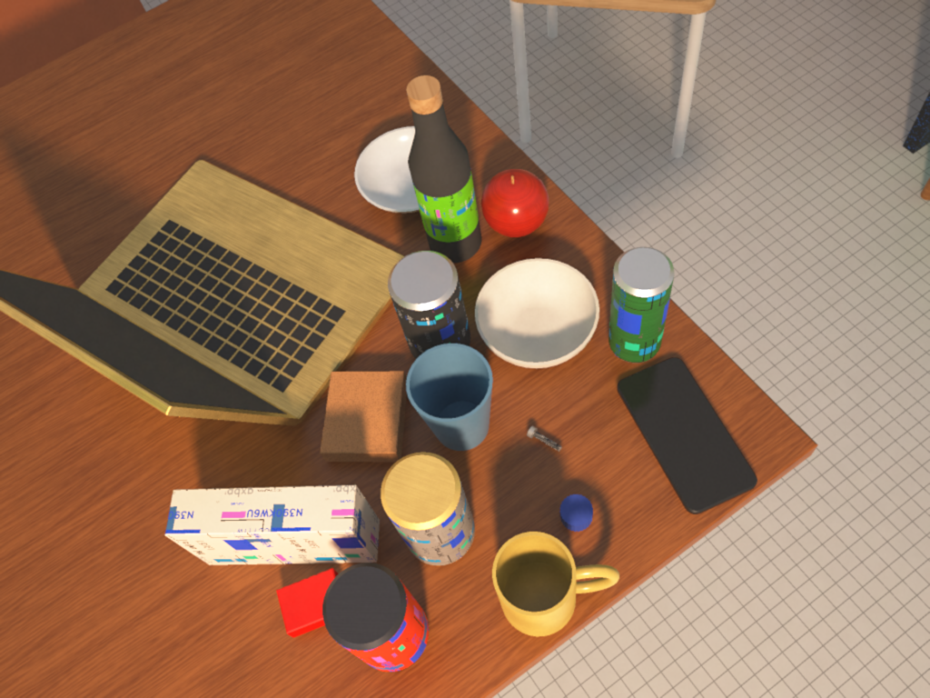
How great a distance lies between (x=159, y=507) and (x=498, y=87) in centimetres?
170.9

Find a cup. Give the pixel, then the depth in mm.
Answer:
(452, 393), 835 mm

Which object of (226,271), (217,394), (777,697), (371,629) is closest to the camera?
(371,629)

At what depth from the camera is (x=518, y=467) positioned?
812mm

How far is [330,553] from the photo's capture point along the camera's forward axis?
2.489 feet

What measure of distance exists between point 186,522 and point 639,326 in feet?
1.434

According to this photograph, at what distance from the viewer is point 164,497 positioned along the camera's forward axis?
0.839 metres

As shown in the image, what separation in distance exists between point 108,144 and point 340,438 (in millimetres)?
550

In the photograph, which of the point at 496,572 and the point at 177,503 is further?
the point at 177,503

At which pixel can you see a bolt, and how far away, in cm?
[542, 438], 81.5 cm

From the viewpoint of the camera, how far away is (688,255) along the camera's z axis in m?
1.941

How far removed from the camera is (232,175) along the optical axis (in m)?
1.016

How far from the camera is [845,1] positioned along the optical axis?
2.267 m

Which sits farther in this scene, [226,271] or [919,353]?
[919,353]

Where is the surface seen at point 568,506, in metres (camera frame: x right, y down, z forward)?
(0.095, 0.144, 0.770)

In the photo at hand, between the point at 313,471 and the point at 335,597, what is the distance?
0.204 m

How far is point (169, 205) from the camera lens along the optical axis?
3.297ft

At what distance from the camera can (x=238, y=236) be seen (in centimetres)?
97.1

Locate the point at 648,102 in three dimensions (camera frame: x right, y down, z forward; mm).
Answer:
(475, -636, 2176)
